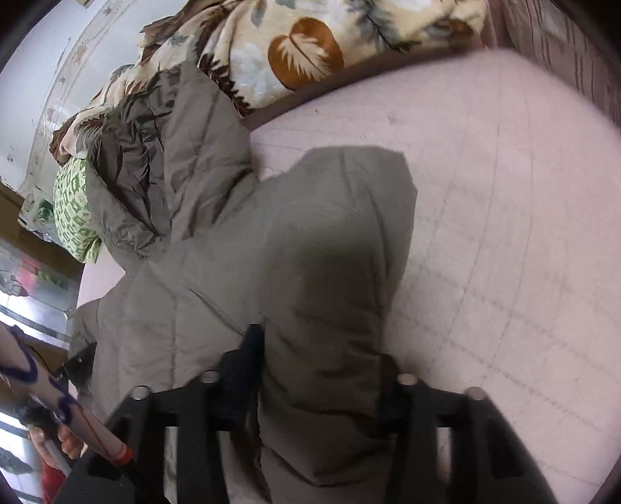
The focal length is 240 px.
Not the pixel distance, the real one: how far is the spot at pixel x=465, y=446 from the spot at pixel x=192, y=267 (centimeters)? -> distance from the spot at pixel x=465, y=446 to the spot at pixel x=192, y=267 is roughly 21.0 centimeters
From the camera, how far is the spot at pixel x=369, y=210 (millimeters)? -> From the lens, the spot at pixel x=369, y=210 is about 145 millimeters away.
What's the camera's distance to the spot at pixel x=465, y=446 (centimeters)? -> The estimated depth of the spot at pixel x=465, y=446 from the camera is 4.6 centimeters.
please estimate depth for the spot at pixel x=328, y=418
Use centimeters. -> The spot at pixel x=328, y=418 lies at roughly 7.9 centimeters from the camera.
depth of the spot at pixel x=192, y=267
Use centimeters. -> The spot at pixel x=192, y=267 sits 18.6 centimeters from the camera.
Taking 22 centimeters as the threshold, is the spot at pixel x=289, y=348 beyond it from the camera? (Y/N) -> N
